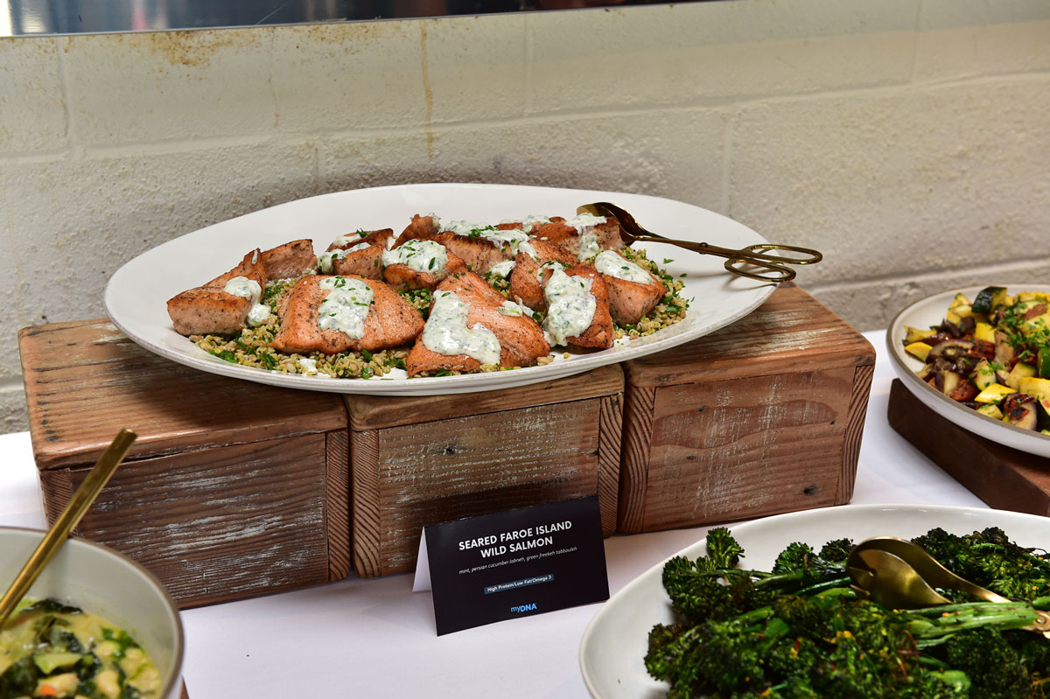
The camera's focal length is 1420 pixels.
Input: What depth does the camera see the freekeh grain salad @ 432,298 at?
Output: 106.3 centimetres
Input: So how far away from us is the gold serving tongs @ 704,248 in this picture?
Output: 114.8 centimetres
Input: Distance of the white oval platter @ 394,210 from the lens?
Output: 122.1 centimetres
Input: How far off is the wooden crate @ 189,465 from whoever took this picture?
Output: 95.7 centimetres
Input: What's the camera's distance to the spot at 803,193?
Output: 143.3 centimetres
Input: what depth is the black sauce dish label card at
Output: 100.3 centimetres
